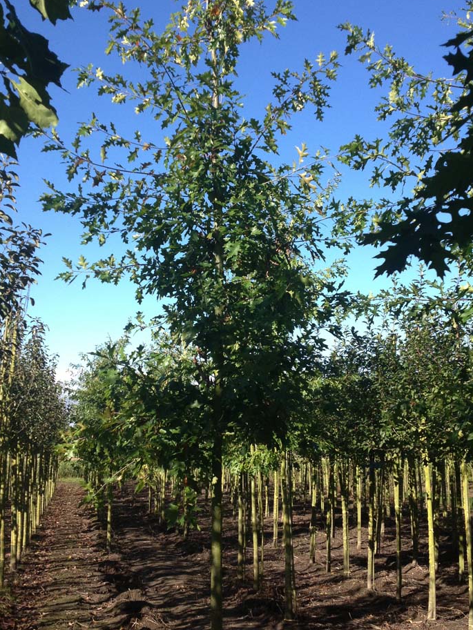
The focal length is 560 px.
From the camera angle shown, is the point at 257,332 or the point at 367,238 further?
the point at 257,332

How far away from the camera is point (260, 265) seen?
572 centimetres

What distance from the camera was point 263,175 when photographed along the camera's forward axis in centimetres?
589

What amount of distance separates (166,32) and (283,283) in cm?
310

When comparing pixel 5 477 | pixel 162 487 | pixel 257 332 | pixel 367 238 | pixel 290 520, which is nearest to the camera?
pixel 367 238

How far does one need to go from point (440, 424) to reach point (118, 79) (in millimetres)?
8818

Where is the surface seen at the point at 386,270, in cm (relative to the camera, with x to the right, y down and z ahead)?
(56, -17, 208)

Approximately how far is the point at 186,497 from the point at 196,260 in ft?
7.76

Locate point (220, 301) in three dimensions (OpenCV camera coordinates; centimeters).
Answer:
(-15, -13, 521)

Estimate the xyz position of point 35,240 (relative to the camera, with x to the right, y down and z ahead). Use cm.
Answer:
(-314, -116, 876)

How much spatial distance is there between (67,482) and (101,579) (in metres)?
54.2

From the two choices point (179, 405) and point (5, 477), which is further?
point (5, 477)

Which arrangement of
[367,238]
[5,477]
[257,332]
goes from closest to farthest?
[367,238]
[257,332]
[5,477]

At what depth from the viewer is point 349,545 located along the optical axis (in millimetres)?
20305

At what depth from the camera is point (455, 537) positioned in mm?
17438

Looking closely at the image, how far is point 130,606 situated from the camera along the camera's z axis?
11802 mm

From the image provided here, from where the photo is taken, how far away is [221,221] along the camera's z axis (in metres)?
5.80

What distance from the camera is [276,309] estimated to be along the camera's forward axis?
524 centimetres

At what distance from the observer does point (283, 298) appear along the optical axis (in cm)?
519

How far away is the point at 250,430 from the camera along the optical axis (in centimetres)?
556

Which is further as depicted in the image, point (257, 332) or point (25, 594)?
point (25, 594)

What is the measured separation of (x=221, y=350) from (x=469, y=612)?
31.1ft

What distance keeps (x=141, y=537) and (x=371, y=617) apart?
504 inches
